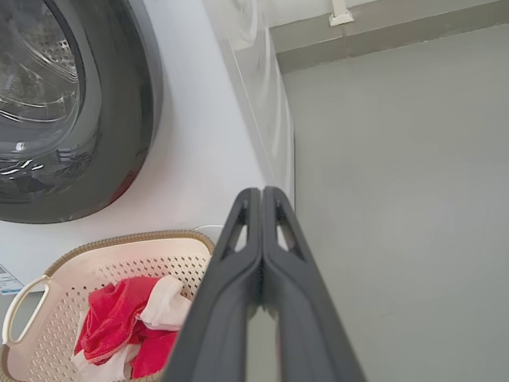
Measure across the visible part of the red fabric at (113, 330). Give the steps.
Actual size: about 11.2 cm
Edge pixels: (106, 360), (127, 279)
Apparent size = sqrt((127 - 106)^2 + (360 - 279)^2) = 84 px
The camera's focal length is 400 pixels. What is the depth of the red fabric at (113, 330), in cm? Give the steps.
Distance from the camera = focal length * actual size / apparent size = 400 * 11.2 / 84 = 53.3 cm
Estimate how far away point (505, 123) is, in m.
0.83
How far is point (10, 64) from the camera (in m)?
0.53
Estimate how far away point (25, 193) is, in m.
0.58
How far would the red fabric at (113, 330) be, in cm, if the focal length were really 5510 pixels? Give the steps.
Distance from the camera = focal length * actual size / apparent size = 5510 * 11.2 / 84 = 734.7 cm
